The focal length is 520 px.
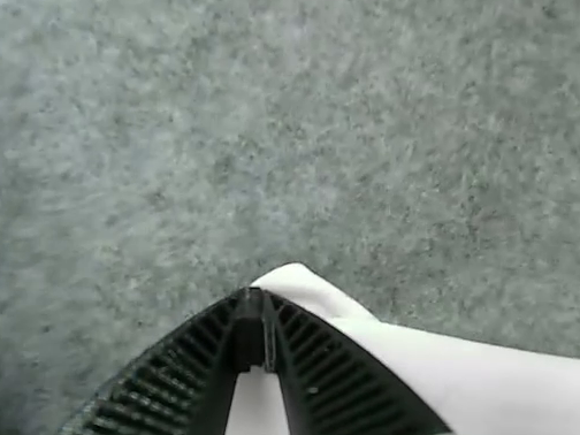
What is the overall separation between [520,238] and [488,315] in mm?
21

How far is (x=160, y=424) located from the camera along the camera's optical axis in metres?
0.084

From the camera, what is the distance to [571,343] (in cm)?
13.1

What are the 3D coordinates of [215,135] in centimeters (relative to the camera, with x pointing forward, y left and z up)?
(12.5, 1.8, 2.0)

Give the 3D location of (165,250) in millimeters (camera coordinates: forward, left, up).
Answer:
(123, 29, -8)

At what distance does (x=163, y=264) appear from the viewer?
0.123 m

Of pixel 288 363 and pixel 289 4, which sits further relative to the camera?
pixel 289 4

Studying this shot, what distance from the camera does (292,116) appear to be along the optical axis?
0.416 ft

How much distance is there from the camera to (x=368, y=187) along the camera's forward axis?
12.8cm

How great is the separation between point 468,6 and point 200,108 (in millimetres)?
71

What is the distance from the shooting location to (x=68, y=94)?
122 millimetres

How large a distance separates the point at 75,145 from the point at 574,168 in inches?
4.80

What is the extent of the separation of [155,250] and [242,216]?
0.071ft

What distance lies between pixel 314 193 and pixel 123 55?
0.056 metres

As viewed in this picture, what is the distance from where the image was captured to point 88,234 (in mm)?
121

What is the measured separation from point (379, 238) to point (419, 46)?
49 mm

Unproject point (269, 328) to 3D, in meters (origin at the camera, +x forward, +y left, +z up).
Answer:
(0.113, 0.004, -0.024)

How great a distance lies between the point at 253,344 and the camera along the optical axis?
0.113m

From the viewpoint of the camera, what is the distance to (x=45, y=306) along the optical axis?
4.72 inches

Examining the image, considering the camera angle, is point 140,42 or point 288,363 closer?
point 288,363
